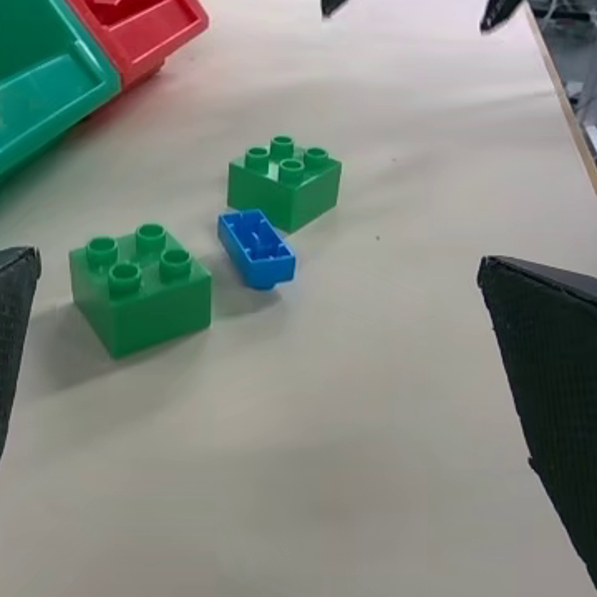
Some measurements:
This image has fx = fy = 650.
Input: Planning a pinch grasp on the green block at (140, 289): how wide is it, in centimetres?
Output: 4.0 centimetres
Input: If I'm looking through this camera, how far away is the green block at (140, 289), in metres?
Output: 0.181 metres
